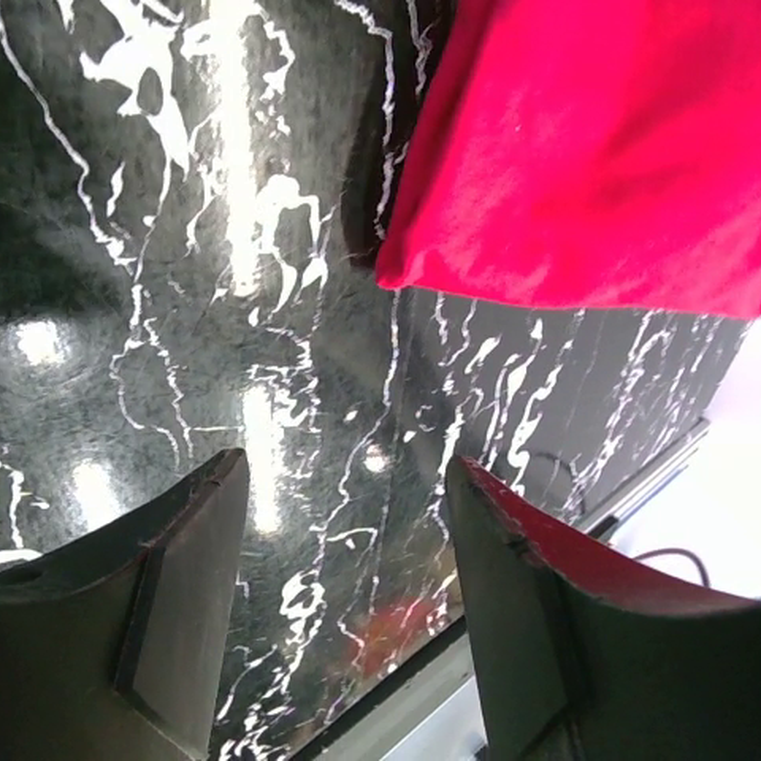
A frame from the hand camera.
Operator: What is the projected distance from the fingertips to the red fabric near (x=619, y=151) along the approach direction in mm? A rough figure will do. Digits only.
Robot: 105
Operator: What lateral offset separates the red fabric near (x=619, y=151) from the gripper's fingertips in mm? A rough figure will do. Digits only. Count right as positive.
Robot: 86
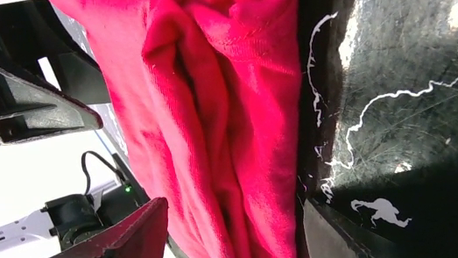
Operator: What is the projected distance from the fingertips to the red fabric near (x=193, y=31) along the approach direction in mm? A rough figure will do. Digits only.
Robot: 27
Operator: What lateral offset separates the red fabric near (x=193, y=31) from the gripper's fingertips in mm? A rough figure will do. Digits only. Count right as positive.
Robot: -14
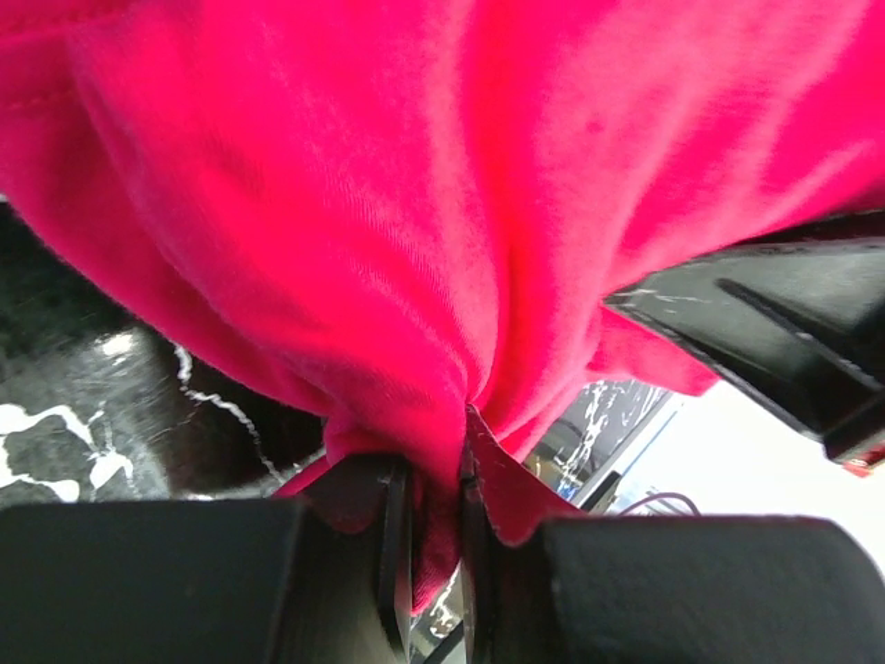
Operator: What lateral offset separates the red fabric near (x=379, y=206) from the gripper's fingertips in mm? A rough figure will do. Digits only. Count right as positive.
Robot: -10
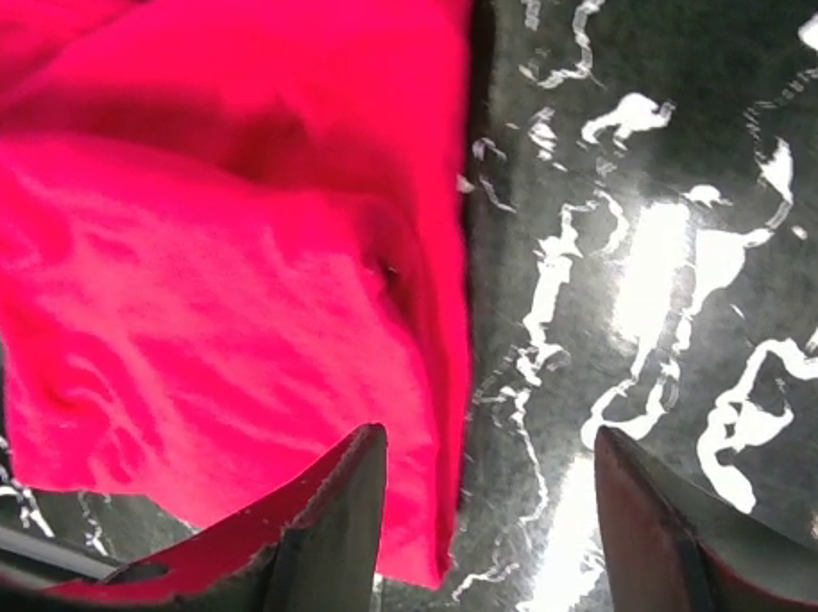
Operator: What lateral offset separates the red fabric near (x=188, y=119) from the gripper's fingertips in mm? A rough figure will do. Digits only. Count right as positive.
Robot: -88
